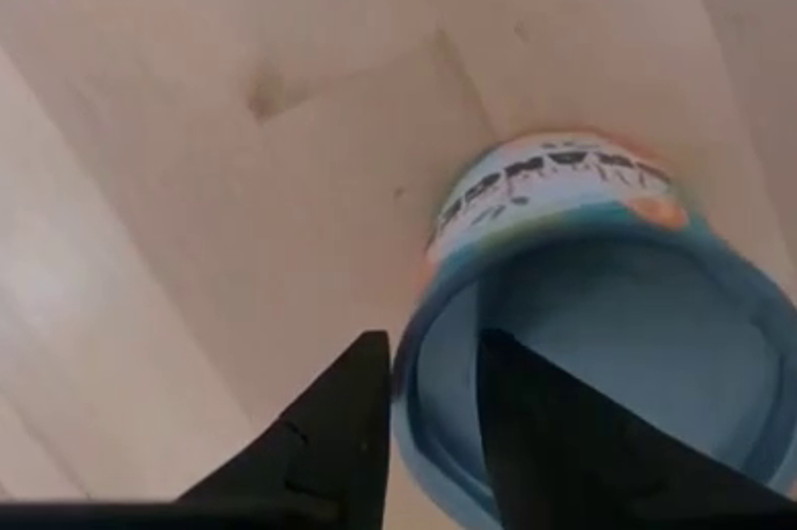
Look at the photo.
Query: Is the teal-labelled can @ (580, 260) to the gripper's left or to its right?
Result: Right.
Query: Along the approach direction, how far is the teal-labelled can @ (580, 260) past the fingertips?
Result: 0.4 inches.
